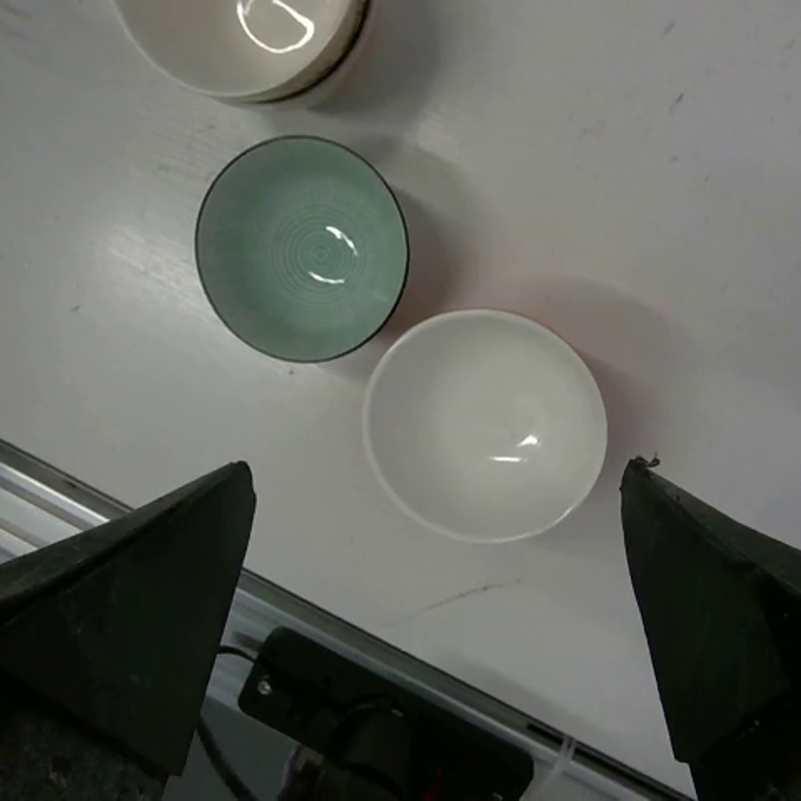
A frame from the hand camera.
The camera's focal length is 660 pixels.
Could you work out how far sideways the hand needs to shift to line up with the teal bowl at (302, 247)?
8.3 cm left to line up with the teal bowl at (302, 247).
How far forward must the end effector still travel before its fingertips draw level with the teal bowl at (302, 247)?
I'd say 21.8 cm.
